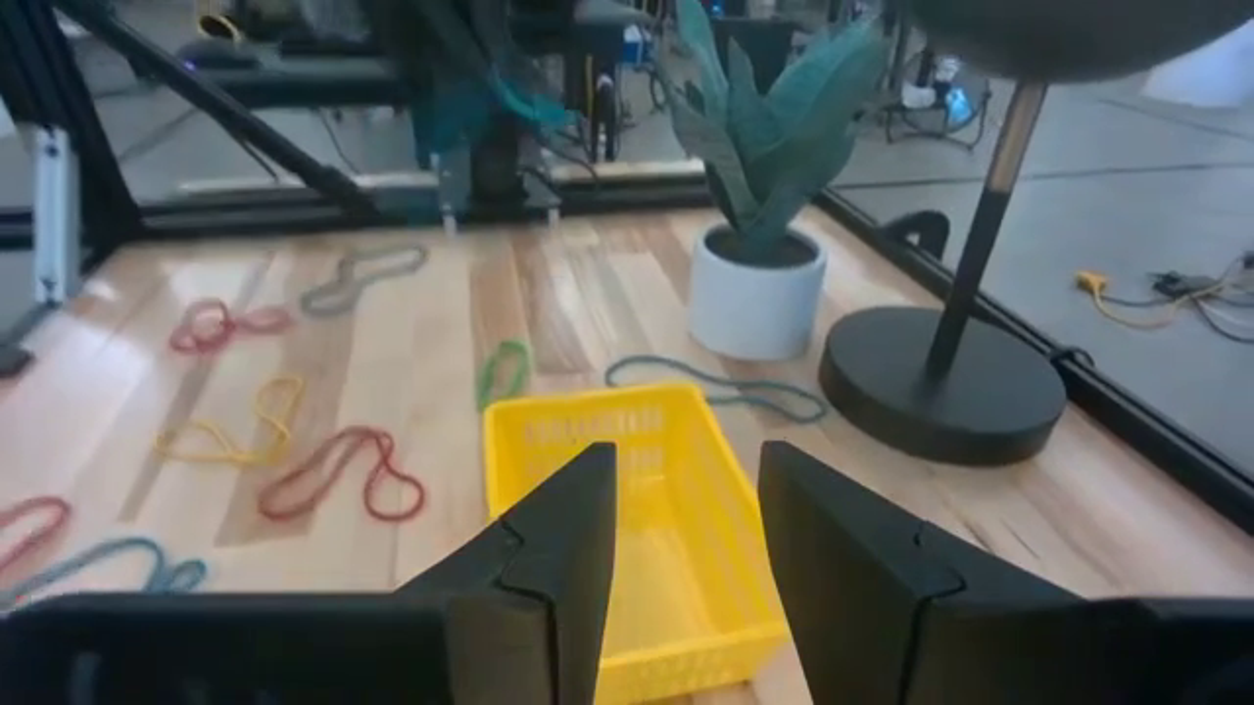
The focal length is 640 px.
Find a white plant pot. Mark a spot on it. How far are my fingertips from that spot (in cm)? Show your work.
Where the fingertips would meet: pixel (692, 466), depth ≈ 10.9 cm
White plant pot: pixel (751, 302), depth ≈ 44.6 cm
Ahead = object depth - fingertip depth = 44.6 - 10.9 = 33.7 cm
Right of the fingertips ≈ 7.4 cm
Down from the fingertips ≈ -5.7 cm
Distance = √(ahead² + right² + down²) = √(33.7² + 7.4² + (-5.7)²) = 35.0 cm
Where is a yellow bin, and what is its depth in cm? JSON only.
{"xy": [694, 655], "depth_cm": 23.1}
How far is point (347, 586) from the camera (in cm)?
30.2
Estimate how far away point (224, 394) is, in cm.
42.0
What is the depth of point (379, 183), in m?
0.687
